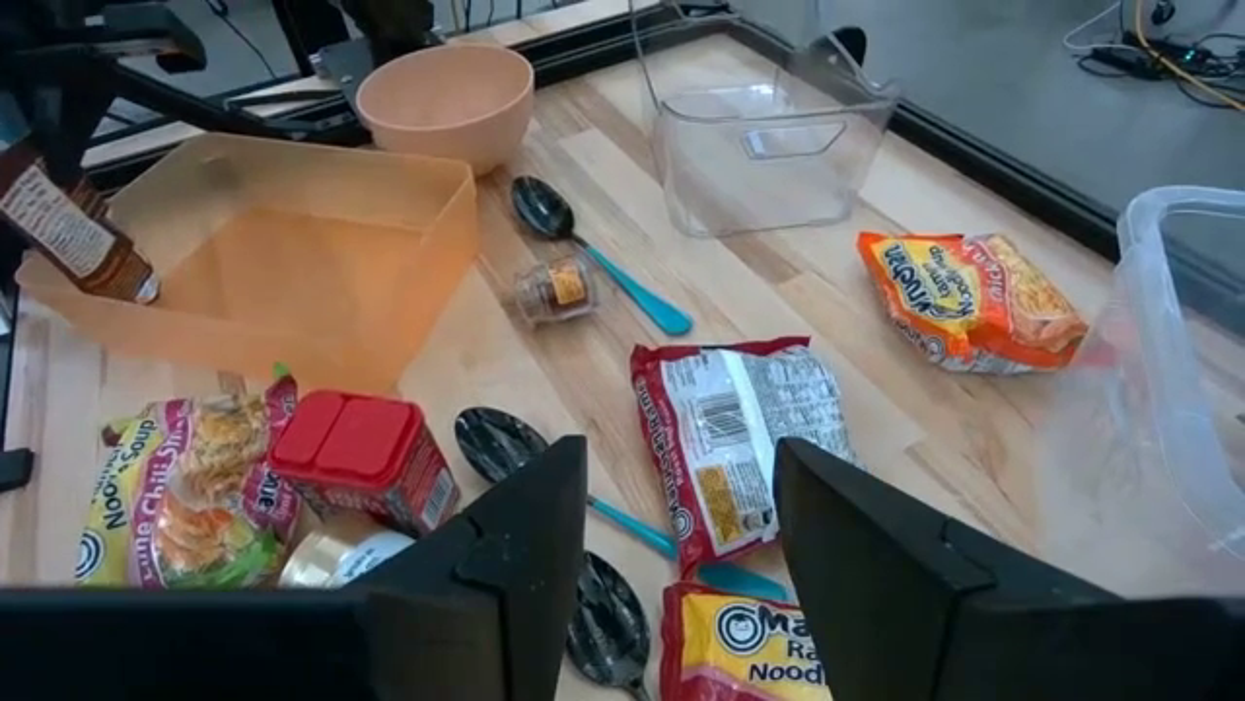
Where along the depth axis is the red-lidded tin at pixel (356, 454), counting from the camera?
28.8 cm or so.

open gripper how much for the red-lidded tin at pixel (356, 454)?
Around 5.2 cm across.

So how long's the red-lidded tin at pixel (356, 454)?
8.4 cm, roughly.

